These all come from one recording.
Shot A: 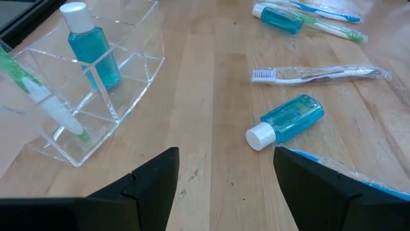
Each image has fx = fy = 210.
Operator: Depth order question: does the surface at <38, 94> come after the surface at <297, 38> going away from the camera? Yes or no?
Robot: no
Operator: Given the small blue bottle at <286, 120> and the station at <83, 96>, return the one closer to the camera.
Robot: The small blue bottle is in front.
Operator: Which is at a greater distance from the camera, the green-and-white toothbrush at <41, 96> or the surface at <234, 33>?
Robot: Farther: the surface at <234, 33>
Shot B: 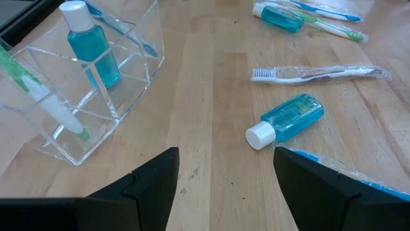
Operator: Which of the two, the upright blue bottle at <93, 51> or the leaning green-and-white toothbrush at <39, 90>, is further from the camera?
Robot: The upright blue bottle.
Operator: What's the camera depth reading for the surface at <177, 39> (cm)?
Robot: I'd say 32.8 centimeters.
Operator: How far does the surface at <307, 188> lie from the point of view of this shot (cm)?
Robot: The depth is 7.6 centimeters.
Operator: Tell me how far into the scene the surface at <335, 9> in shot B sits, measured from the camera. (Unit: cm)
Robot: The depth is 39.7 centimeters.
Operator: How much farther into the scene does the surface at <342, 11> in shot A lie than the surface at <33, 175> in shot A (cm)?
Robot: It's 22.0 centimeters farther away.
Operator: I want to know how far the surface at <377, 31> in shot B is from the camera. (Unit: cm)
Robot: I'd say 35.8 centimeters.
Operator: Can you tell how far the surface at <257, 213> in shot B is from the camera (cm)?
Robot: Maybe 17.1 centimeters.
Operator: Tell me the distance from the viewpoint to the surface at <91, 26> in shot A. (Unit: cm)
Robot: The camera is 20.0 centimeters from the surface at <91, 26> in shot A.
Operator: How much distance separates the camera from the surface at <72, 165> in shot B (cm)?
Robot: Close to 19.3 centimeters.
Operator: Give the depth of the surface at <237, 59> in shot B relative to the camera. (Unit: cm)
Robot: The depth is 30.0 centimeters.
